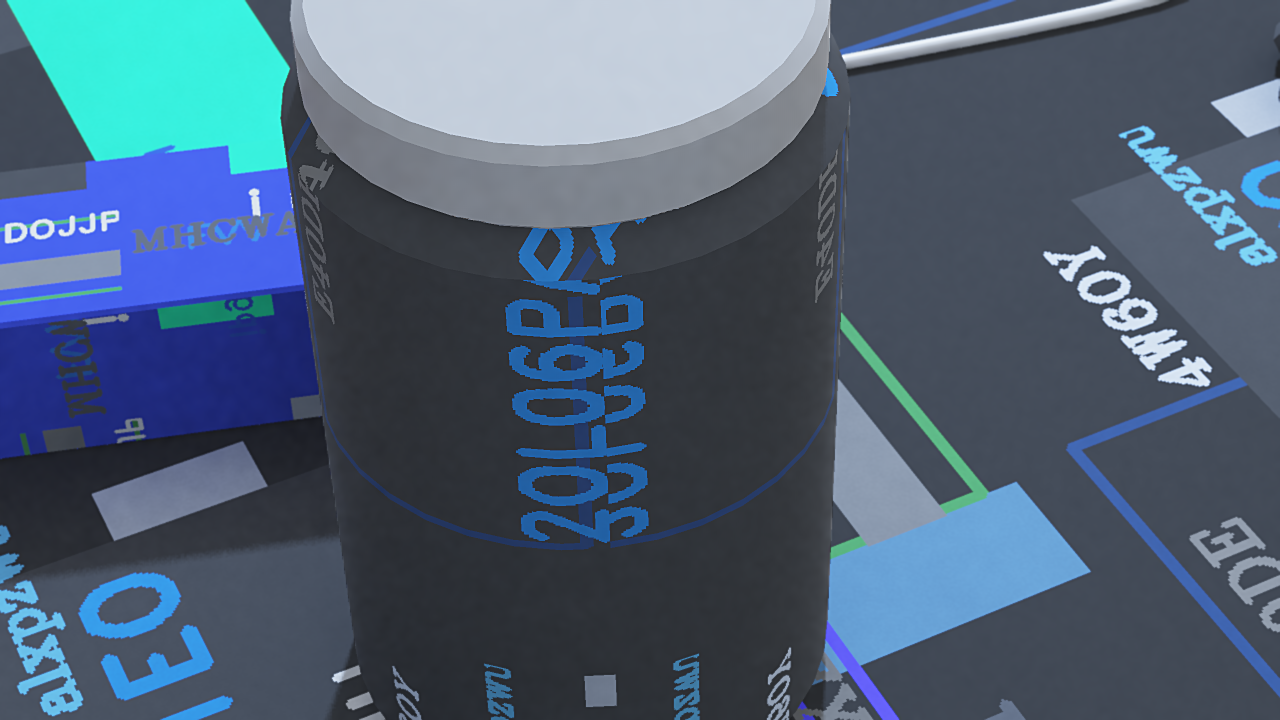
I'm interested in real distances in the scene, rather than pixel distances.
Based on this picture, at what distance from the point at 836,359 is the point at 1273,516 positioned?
124mm

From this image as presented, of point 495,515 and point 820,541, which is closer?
point 495,515

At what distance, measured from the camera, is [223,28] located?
634 millimetres

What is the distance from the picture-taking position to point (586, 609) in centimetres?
42.7

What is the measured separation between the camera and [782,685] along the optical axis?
1.527 feet

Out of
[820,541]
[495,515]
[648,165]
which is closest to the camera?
[648,165]

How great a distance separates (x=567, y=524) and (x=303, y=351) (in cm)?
12.8

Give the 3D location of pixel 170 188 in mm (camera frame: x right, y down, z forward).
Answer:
(-93, -34, 537)

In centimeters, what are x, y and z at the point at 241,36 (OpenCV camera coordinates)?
(-9.3, -7.6, 63.2)

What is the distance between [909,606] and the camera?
501mm

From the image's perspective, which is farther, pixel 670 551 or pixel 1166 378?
pixel 1166 378

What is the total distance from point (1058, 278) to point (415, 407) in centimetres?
20.2

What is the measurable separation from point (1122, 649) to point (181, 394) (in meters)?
0.187

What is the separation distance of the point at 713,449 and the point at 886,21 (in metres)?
0.244

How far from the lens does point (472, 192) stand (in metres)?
0.374

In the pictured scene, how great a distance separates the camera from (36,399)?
20.60 inches

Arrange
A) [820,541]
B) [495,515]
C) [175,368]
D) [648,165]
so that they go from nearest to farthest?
[648,165], [495,515], [820,541], [175,368]

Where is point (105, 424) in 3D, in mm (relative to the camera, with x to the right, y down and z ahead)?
(-105, 13, 531)

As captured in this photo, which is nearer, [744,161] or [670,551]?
[744,161]

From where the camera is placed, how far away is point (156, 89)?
61.8 cm

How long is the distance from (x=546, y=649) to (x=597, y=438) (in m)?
0.049

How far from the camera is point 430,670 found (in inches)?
17.72

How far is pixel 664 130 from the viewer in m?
0.371
